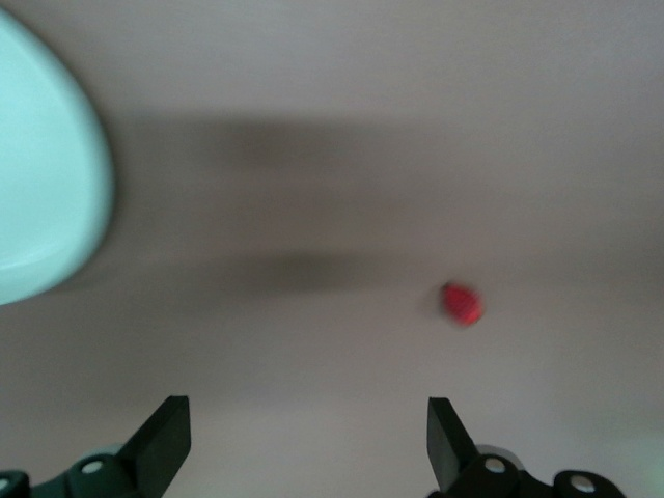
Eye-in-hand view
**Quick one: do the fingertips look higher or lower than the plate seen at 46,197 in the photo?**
Lower

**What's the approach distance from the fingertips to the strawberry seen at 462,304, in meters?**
0.175 m

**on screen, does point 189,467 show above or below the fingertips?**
Below

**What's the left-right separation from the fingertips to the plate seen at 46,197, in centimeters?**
Left 17.6 cm

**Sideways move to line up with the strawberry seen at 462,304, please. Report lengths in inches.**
Right 4.6 in

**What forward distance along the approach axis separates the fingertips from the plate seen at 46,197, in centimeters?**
10.1 cm

